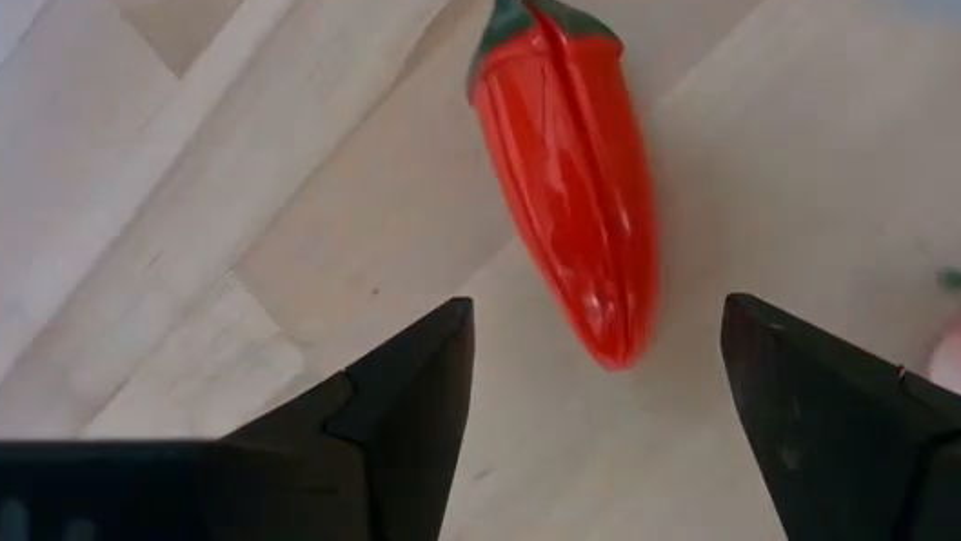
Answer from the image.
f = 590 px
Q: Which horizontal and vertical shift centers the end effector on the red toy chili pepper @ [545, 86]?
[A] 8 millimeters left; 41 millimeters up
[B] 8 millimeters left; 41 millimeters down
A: [A]
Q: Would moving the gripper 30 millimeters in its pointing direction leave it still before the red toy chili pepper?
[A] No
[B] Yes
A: [A]
